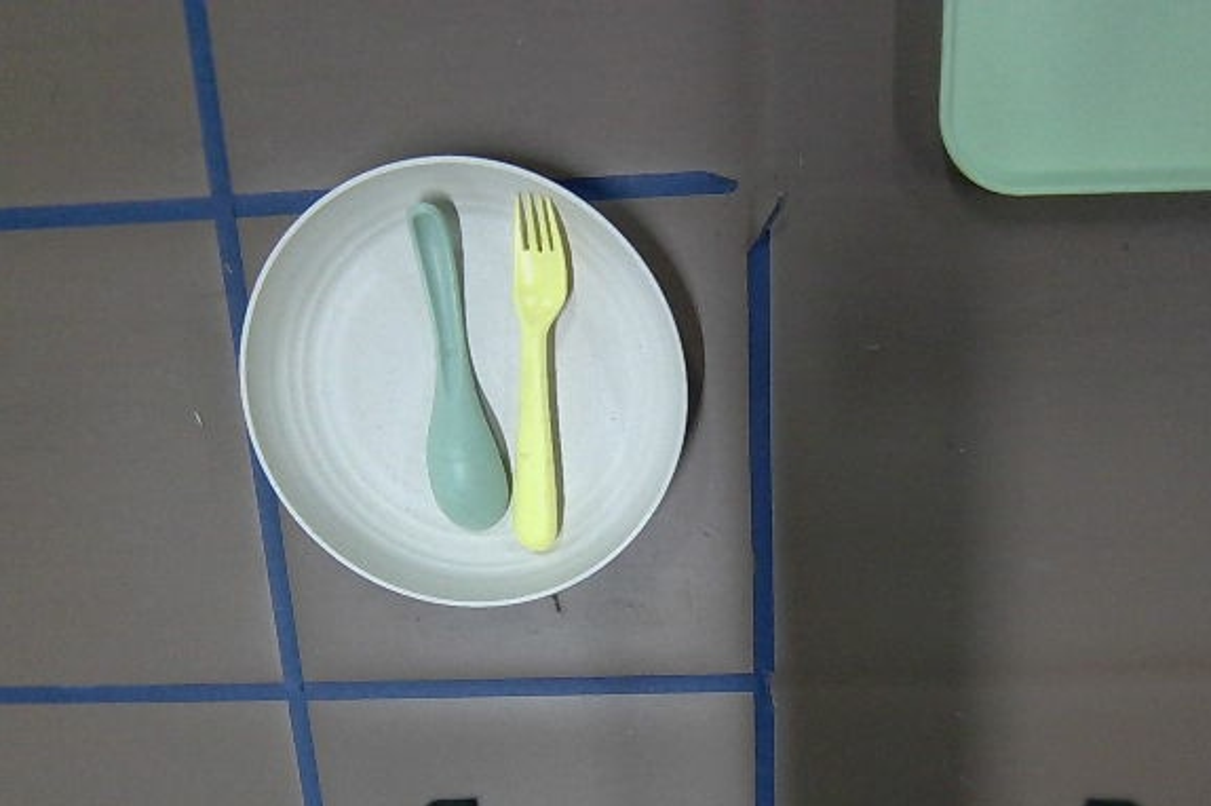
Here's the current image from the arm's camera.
At what distance from the camera does the plate seen at (338,332) appear (mm)? Digits only.
Answer: 455
Check whether the plate seen at (338,332) measures more than 80 mm from side to side. Answer yes or no.
Answer: yes
